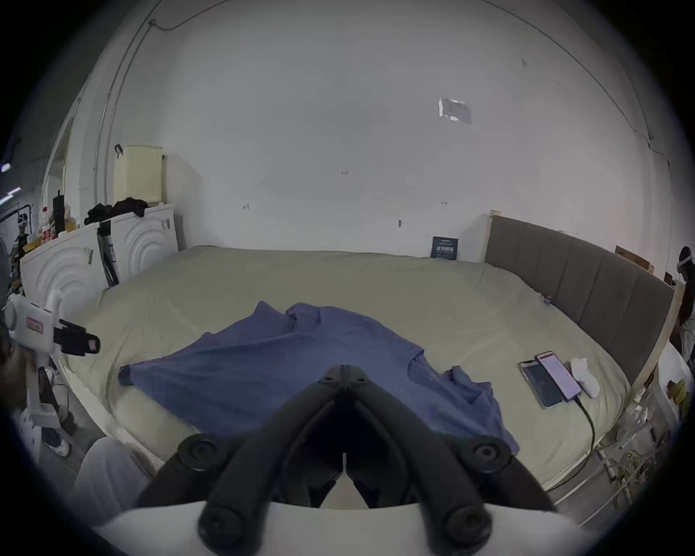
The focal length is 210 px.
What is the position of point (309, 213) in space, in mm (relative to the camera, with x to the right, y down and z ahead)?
(-228, -390, 1174)

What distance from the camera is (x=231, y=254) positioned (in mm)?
1050

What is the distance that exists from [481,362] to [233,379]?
20.13 inches

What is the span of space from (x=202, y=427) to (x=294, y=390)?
0.542 ft

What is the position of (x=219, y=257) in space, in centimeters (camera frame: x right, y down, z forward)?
(-70.3, -11.5, 99.0)

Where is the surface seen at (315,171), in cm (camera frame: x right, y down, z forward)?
(-18.8, -62.0, 108.6)

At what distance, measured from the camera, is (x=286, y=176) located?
1102mm

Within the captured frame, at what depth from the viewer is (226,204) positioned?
1.175 metres

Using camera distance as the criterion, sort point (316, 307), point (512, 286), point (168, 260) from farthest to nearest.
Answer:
point (168, 260) → point (512, 286) → point (316, 307)

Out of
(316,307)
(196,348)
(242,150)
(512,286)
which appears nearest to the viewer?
(196,348)

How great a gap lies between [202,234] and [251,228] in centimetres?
44.7

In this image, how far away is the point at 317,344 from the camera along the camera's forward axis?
41.4cm

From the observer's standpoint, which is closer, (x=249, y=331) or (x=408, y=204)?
(x=249, y=331)

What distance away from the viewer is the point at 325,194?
113.2cm

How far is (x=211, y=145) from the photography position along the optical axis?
40.28 inches

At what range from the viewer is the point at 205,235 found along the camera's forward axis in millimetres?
1260

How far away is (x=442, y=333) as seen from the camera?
476 millimetres

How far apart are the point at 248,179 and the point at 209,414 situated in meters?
1.290

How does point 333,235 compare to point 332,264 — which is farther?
point 333,235

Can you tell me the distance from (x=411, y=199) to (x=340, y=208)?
0.421 meters

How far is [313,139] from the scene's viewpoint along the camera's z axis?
101.6 cm

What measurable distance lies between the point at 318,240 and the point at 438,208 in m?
0.758
